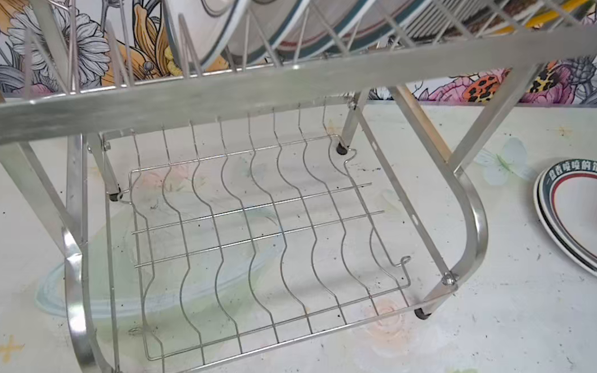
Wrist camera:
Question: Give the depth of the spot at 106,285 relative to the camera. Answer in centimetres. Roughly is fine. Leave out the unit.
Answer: 38

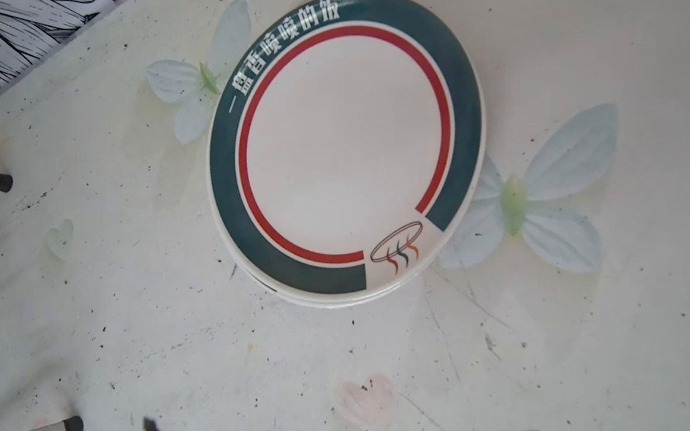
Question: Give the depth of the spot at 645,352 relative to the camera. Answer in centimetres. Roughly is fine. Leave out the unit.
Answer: 20

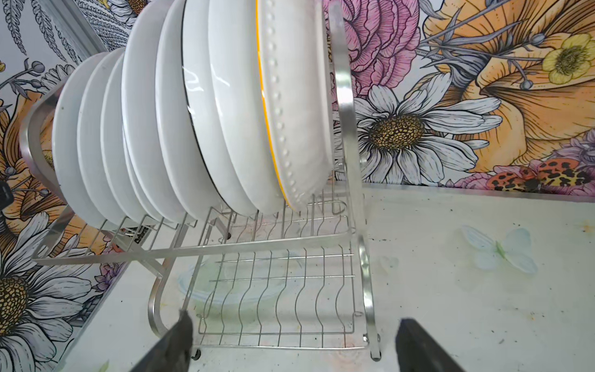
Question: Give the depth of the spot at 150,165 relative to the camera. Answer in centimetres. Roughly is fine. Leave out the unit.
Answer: 19

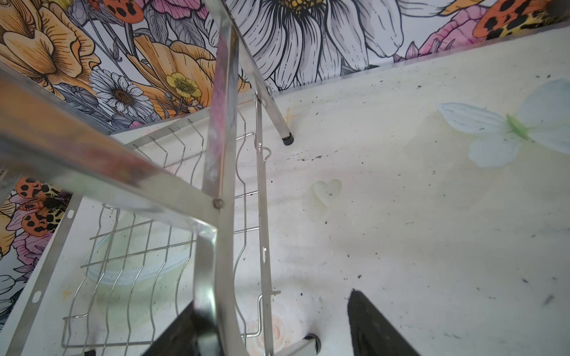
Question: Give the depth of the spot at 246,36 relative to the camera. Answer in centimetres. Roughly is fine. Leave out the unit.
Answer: 29

